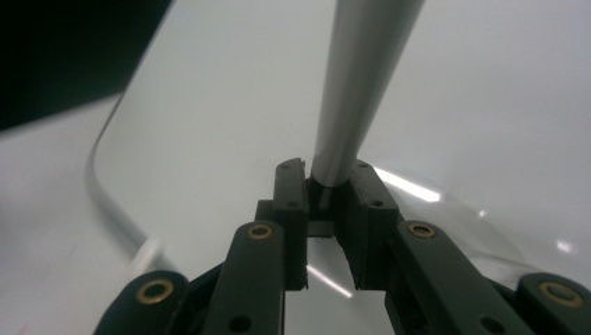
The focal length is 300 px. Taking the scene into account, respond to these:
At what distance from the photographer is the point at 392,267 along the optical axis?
76mm

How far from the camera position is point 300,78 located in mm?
147

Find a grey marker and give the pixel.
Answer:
(358,77)

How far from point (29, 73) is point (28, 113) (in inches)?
1.97

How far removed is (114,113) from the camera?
22.6 centimetres

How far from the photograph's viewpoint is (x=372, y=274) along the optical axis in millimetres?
78

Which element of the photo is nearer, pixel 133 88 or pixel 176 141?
pixel 176 141

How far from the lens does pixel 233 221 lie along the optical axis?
14.1 cm

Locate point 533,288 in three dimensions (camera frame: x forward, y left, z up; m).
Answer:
(0.057, -0.045, -0.023)

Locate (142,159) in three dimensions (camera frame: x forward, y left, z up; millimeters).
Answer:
(191, 96, 5)

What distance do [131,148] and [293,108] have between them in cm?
12.4

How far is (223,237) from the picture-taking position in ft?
0.455

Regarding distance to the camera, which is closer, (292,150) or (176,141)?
(292,150)

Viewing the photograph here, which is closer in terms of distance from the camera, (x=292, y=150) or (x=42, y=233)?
(x=292, y=150)

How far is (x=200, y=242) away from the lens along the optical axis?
14.7 cm

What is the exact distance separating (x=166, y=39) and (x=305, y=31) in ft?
0.402

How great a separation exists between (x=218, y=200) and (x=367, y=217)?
92mm

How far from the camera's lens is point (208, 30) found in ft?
0.652
